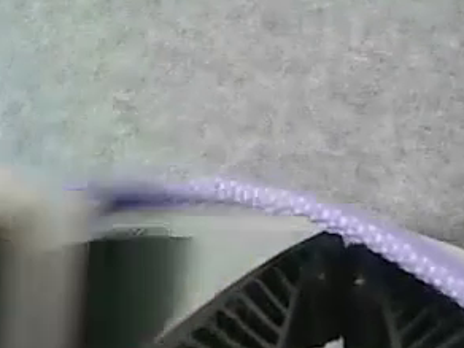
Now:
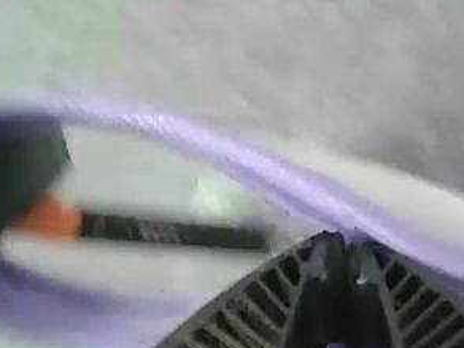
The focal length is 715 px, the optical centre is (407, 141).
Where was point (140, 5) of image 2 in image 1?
[221, 32]
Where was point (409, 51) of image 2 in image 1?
out of view
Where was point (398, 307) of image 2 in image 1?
on the gripper
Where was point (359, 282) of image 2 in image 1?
on the gripper
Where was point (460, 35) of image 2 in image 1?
out of view
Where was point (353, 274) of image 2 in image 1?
on the gripper
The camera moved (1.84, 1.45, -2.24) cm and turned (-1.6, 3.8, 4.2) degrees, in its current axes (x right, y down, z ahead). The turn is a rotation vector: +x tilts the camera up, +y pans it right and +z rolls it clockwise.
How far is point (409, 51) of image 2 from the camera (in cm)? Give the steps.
In image 1: out of view, so can't triangulate
Depth ≈ 36.0 cm
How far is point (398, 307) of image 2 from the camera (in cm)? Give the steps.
In image 1: it moves with the camera, so can't triangulate
Depth ≈ 11.1 cm
